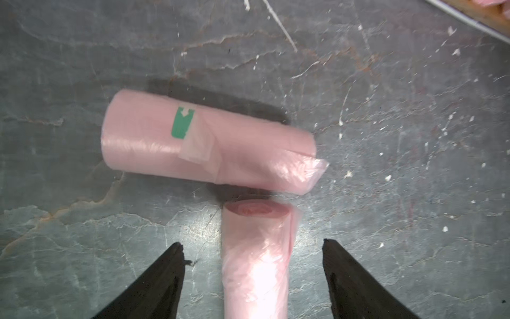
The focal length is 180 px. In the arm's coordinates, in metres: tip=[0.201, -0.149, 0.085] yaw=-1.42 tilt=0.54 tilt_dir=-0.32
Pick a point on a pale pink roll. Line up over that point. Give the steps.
Pale pink roll: pixel (259, 223)
Where the gripper would land: (244, 232)
Offset right in the picture ≈ 0.010 m
Offset up in the picture ≈ 0.006 m
Picture right, in the arm's axes = (cos(yaw), sin(yaw)) = (cos(-1.42), sin(-1.42)) = (0.150, -0.989)
Picture up, in the arm's axes = (-sin(yaw), cos(yaw)) = (0.989, 0.150)
Move = offset right × picture right + offset up × picture up = 0.010 × (0.150, -0.989) + 0.006 × (0.989, 0.150) = (0.007, -0.009) m
New position = tip + move = (0.201, -0.149) + (0.007, -0.009) = (0.208, -0.158) m
Distance to move = √(0.007² + (-0.009)²) = 0.011 m
Lined up already (within 0.02 m)? 0.011 < 0.02, so yes
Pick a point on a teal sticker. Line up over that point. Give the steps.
Teal sticker: pixel (183, 118)
Where the gripper would land: (244, 232)
Offset right in the picture ≈ -0.039 m
Offset up in the picture ≈ 0.071 m
Picture right, in the arm's axes = (cos(yaw), sin(yaw)) = (cos(-1.42), sin(-1.42)) = (0.150, -0.989)
Picture up, in the arm's axes = (-sin(yaw), cos(yaw)) = (0.989, 0.150)
Move = offset right × picture right + offset up × picture up = -0.039 × (0.150, -0.989) + 0.071 × (0.989, 0.150) = (0.064, 0.049) m
New position = tip + move = (0.201, -0.149) + (0.064, 0.049) = (0.265, -0.100) m
Distance to move = √(0.064² + 0.049²) = 0.081 m
Lined up already (within 0.02 m)? 0.081 ≥ 0.02, so no
